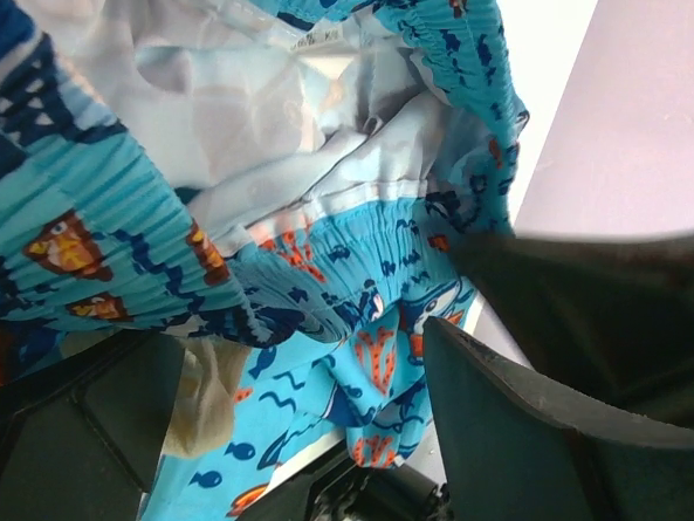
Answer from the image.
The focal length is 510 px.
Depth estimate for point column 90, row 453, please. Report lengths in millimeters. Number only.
89
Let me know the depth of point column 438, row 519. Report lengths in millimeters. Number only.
409
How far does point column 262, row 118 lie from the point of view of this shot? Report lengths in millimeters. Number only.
150
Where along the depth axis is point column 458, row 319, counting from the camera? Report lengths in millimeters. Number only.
310
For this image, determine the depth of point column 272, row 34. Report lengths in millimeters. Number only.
152
